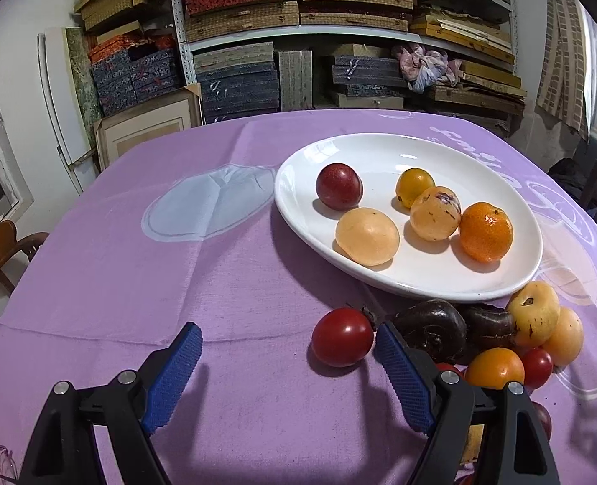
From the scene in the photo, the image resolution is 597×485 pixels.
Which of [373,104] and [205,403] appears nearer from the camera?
[205,403]

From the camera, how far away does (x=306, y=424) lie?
107mm

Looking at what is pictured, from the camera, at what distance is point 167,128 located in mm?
1047

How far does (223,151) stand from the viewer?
1.279ft

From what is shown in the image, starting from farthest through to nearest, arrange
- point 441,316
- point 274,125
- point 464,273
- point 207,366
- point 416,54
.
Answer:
1. point 416,54
2. point 274,125
3. point 464,273
4. point 207,366
5. point 441,316

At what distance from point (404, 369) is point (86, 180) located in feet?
5.146

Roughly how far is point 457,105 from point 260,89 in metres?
1.028

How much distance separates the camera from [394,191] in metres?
0.251

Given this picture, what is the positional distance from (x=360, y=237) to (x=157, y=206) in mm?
246

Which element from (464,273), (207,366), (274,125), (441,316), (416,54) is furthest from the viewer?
(416,54)

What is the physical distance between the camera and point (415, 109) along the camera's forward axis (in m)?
1.143

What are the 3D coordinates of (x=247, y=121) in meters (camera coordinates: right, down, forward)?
(-0.112, -0.274, 0.526)

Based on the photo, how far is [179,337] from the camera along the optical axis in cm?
9.4

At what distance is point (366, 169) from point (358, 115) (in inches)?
12.21

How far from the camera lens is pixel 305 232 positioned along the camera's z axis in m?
0.159

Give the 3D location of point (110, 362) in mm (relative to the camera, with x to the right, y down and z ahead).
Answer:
(-133, 83, 131)

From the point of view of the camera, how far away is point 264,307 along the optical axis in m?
0.165

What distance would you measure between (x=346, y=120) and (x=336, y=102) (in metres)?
0.843

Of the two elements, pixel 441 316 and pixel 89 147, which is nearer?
pixel 441 316

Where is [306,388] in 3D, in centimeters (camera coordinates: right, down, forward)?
(0.5, 7.8, 12.3)

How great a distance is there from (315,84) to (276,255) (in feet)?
4.282

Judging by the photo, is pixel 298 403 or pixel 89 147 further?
pixel 89 147

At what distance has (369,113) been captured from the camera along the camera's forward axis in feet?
1.737
